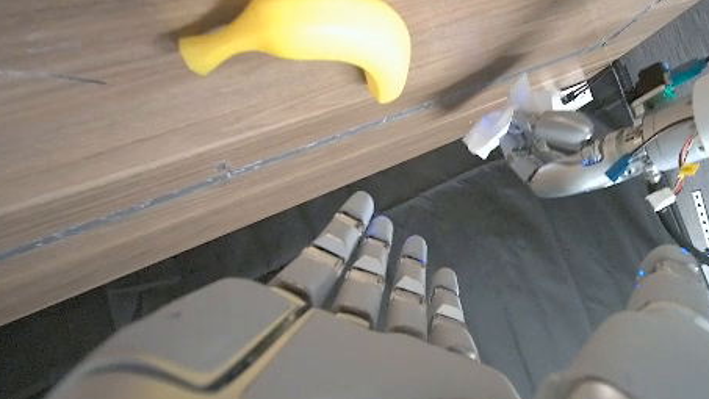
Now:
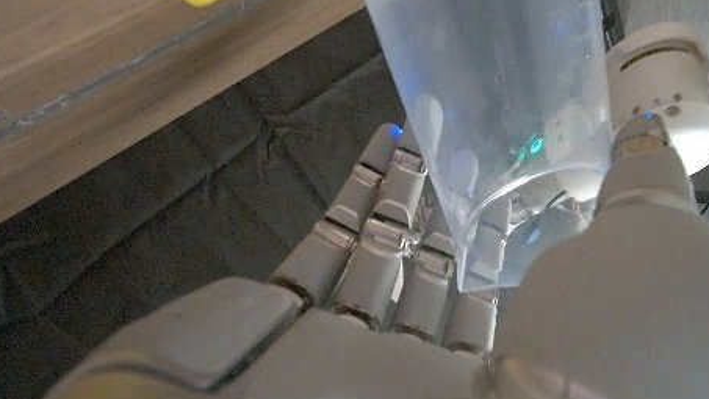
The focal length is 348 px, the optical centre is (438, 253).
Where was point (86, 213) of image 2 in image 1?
[212, 266]
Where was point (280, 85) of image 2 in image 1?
[379, 189]
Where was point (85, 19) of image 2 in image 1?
[307, 107]
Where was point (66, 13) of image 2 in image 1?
[302, 101]
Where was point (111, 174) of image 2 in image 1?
[240, 239]
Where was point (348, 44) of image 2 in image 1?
[435, 166]
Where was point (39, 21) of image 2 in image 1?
[289, 103]
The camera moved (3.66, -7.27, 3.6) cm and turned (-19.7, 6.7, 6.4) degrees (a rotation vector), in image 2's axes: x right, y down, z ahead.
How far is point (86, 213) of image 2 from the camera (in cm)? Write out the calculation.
In image 1: (212, 266)
Lens distortion: small
Corrected for the turn = (212, 266) rotated by (19.7, -6.7, -6.4) degrees = (135, 170)
Parallax in x = 135 - 86 = 49 px
Pixels from centre = 135 - 438 = -303 px
Depth = (focal length × move right - pixels from centre × move ahead) / parallax = (348 × 3.66 - (-303) × 3.6) / 49 = (1273.68 - (-1090.8)) / 49 = 2364.48 / 49 = 48.3 cm
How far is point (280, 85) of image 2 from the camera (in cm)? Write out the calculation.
In image 1: (379, 189)
Lens distortion: small, but non-square pixels can throw off triangulation
Estimated depth ≈ 56.4 cm
